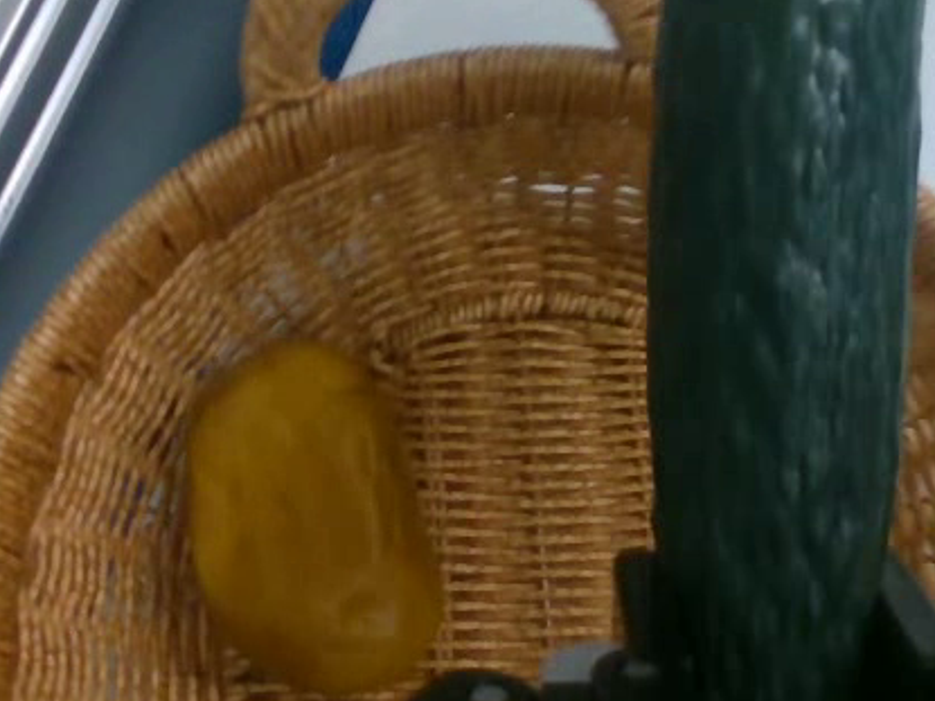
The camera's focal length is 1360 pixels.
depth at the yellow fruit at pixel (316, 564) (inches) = 12.9
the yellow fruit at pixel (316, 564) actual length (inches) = 3.4
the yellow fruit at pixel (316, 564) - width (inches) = 2.2
